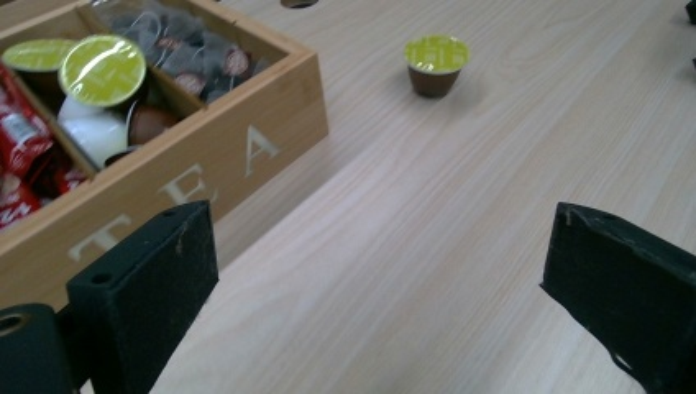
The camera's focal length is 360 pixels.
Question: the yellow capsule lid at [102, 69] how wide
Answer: 0.055 meters

